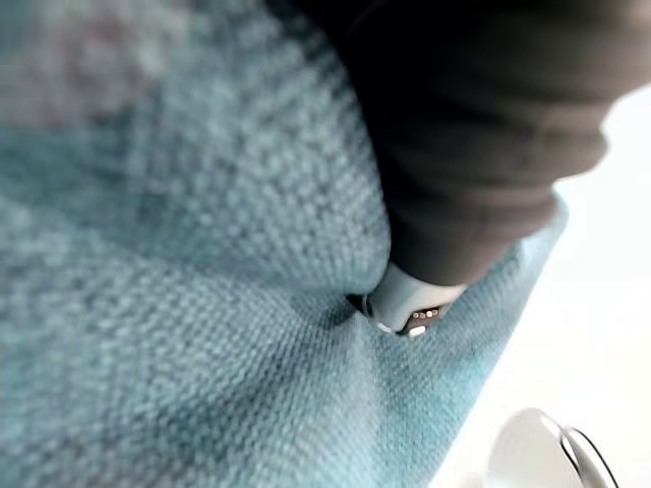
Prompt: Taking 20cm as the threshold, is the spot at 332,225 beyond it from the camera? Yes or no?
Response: no

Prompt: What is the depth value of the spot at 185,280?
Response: Roughly 6.4cm from the viewpoint.

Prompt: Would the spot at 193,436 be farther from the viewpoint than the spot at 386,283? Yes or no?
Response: no

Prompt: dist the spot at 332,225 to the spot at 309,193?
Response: ~0.9cm

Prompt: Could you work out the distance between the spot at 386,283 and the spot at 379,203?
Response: Somewhere around 2.5cm.

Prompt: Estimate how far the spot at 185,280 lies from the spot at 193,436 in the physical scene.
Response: About 3.1cm.

